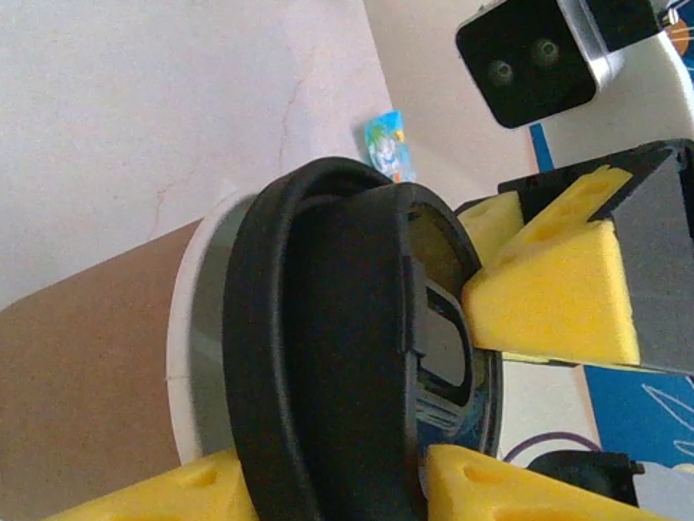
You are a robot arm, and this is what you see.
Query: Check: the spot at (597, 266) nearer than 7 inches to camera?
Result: yes
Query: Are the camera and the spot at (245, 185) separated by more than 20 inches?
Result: no
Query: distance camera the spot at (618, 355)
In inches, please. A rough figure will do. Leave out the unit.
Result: 5
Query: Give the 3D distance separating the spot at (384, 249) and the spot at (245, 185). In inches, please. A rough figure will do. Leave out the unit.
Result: 8
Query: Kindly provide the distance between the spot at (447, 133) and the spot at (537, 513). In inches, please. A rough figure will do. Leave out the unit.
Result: 24
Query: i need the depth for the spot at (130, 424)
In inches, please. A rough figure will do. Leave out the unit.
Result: 4
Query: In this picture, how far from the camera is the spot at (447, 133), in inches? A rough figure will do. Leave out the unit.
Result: 26
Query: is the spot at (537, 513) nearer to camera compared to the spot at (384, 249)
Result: yes
